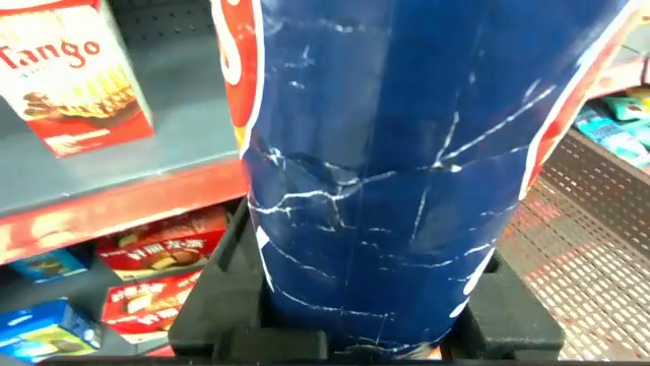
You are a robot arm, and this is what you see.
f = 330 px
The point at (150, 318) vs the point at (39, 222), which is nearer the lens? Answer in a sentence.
Measured from the camera, the closer of the point at (150, 318) and the point at (39, 222) is the point at (39, 222).
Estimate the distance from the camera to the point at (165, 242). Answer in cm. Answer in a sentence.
Along the camera's viewing axis, the point at (165, 242) is 58.2 cm out.
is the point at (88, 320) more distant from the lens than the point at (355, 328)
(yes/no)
Yes.
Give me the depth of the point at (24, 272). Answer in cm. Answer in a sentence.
The picture puts the point at (24, 272) at a depth of 62.2 cm.
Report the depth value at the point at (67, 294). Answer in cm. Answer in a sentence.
The z-distance from the camera to the point at (67, 294) is 63.0 cm.
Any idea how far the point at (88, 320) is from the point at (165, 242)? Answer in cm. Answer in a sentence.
distance from the point at (88, 320) to the point at (165, 242) is roughly 17.9 cm
